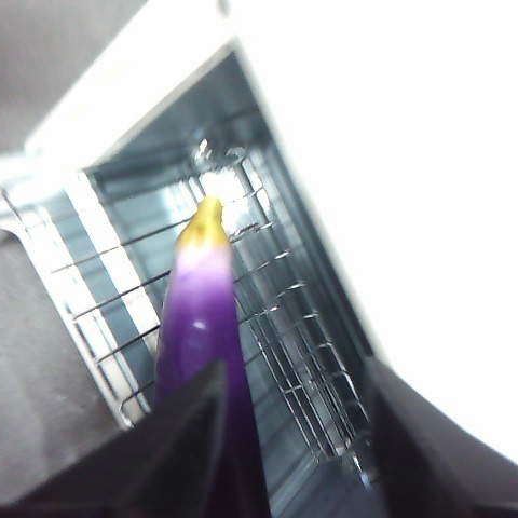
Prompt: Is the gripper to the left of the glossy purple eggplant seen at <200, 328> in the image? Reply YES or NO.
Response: NO.

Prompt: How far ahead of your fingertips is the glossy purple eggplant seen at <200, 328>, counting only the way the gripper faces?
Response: 9.2 cm.

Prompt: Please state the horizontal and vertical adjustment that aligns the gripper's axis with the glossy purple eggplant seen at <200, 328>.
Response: 4.3 cm left; 3.9 cm down.

